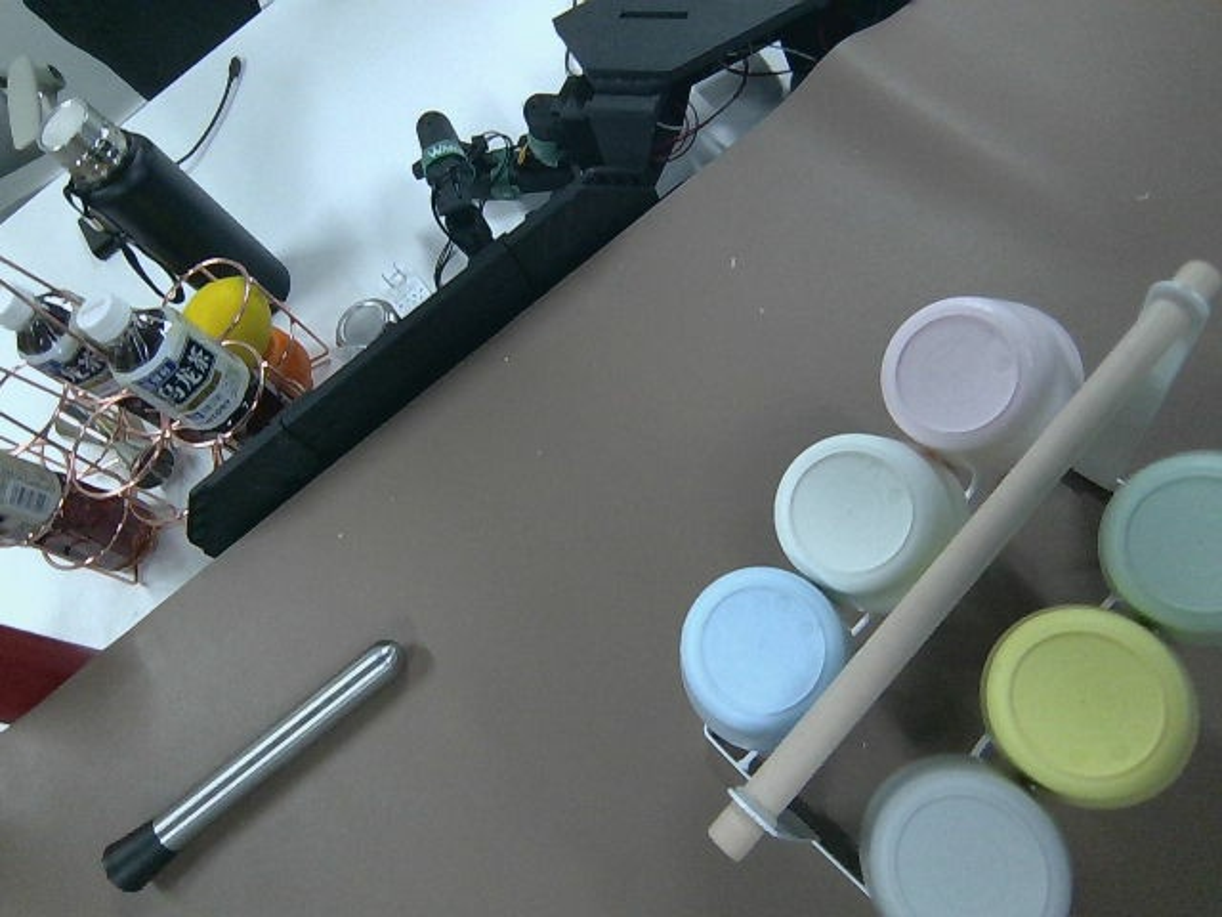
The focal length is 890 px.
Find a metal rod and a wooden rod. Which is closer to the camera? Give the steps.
Metal rod: pixel (251, 772), depth: about 51.6 cm
Wooden rod: pixel (967, 562), depth: about 28.6 cm
Depths: 28.6 < 51.6
Closer to the camera: wooden rod
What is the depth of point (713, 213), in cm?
59.0
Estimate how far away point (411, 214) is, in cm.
82.9
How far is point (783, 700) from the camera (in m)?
0.305
